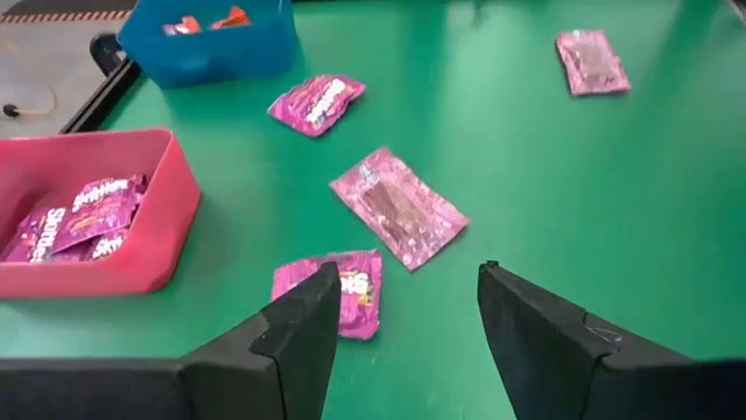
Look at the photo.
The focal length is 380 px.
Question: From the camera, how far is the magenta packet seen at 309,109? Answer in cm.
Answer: 39.0 centimetres

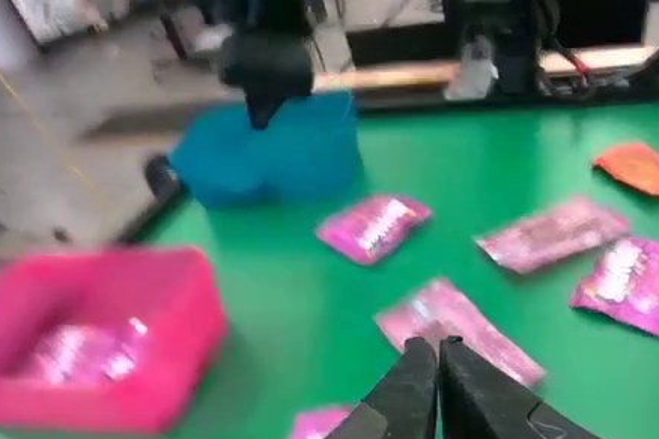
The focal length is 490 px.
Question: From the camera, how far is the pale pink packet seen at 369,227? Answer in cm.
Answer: 43.6 centimetres

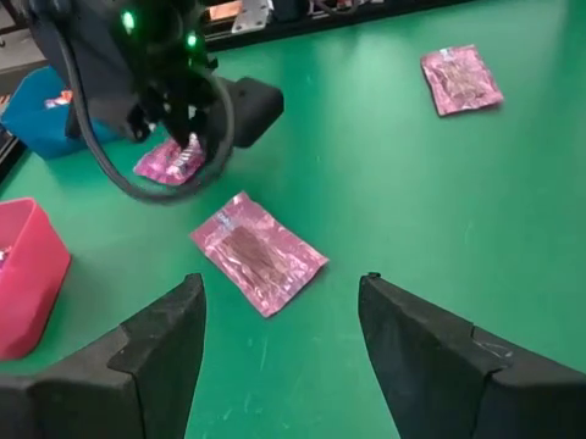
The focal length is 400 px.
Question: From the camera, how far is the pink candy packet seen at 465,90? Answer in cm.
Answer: 37.2 centimetres

